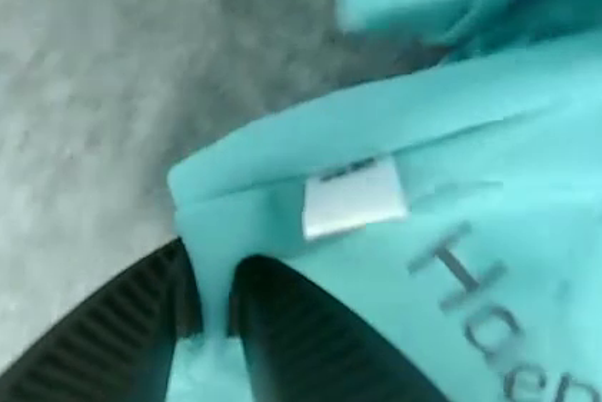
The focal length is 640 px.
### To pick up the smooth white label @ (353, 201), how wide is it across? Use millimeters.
11 mm

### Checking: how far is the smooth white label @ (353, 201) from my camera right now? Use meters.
0.127 m

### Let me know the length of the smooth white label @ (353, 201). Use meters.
0.020 m

